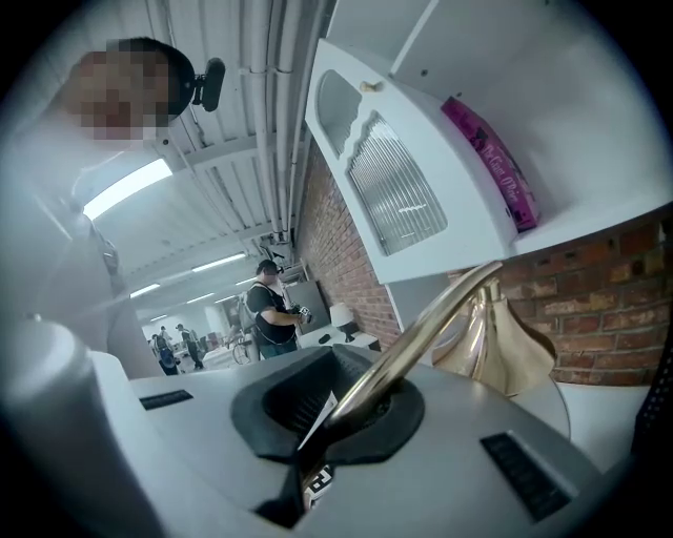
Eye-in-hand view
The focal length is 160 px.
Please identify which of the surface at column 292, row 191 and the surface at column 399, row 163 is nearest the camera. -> surface at column 399, row 163
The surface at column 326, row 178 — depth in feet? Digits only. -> 4.0
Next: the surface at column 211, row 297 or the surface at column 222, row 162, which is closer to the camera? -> surface at column 222, row 162
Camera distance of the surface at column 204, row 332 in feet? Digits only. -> 10.3
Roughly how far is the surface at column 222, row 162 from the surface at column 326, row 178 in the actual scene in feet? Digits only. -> 3.7
